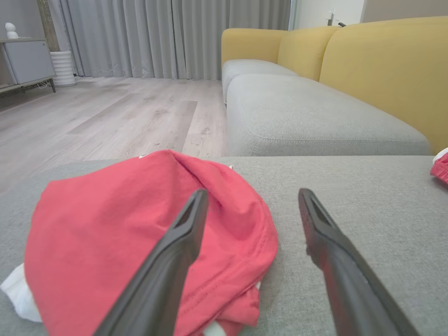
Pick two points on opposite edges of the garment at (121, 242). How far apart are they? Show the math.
True span ~ 18.4 cm
Edges: (27, 242), (277, 242)
Span in the image = 277 - 27 = 250 px
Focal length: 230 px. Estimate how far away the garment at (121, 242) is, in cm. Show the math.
Depth = focal length * true span / span in the image = 230 * 18.4 / 250 = 16.9 cm
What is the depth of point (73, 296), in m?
0.13
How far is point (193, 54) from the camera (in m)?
3.15
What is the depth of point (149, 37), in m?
2.97
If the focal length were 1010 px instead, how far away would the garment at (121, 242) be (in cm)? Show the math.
Depth = focal length * true span / span in the image = 1010 * 18.4 / 250 = 74.3 cm
